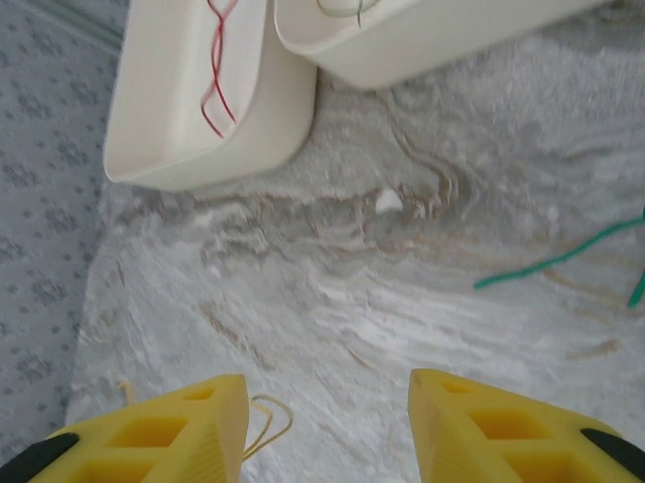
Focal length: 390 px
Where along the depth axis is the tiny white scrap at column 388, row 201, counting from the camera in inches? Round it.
11

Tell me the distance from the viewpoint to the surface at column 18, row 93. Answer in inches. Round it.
24

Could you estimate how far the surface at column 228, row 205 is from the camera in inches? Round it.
16

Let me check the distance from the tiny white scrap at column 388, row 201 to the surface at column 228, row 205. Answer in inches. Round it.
7

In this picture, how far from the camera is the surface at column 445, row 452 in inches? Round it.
3

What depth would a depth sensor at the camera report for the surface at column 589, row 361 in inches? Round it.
7

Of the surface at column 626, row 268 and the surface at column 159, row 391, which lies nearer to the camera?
surface at column 626, row 268

